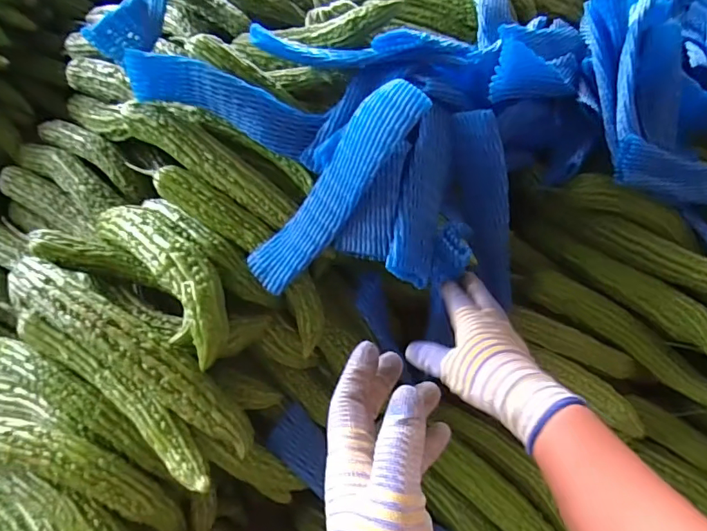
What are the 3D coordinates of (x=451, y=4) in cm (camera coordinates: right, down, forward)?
(14.9, -39.6, 70.7)

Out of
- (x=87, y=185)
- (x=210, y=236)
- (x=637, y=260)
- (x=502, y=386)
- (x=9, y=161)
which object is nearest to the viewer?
(x=502, y=386)

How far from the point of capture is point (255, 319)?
0.51 m

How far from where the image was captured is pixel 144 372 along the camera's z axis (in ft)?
1.43

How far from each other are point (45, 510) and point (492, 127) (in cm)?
58.8

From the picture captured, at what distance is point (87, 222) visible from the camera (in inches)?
25.21

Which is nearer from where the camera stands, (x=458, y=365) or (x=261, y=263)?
(x=458, y=365)

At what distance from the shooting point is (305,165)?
1.601ft

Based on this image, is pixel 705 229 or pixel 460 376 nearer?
pixel 460 376

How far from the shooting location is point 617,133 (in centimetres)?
52.6

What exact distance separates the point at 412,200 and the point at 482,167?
108 millimetres

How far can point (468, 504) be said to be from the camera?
53.1cm

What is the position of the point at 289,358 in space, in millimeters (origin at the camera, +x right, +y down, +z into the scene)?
(-73, 106, 529)

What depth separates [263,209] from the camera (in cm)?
50.0

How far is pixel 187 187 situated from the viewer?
1.646 feet

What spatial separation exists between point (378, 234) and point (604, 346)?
0.33 meters

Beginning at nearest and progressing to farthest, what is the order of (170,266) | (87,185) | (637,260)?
(170,266) < (637,260) < (87,185)

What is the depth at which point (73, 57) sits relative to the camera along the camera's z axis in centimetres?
67.7

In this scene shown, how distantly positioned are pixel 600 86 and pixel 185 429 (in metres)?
0.61

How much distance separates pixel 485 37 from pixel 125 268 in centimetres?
53.3

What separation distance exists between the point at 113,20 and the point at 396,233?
43.0 cm

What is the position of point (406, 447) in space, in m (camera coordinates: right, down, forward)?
(0.026, 0.089, 0.229)

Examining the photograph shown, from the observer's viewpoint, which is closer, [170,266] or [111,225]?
[170,266]
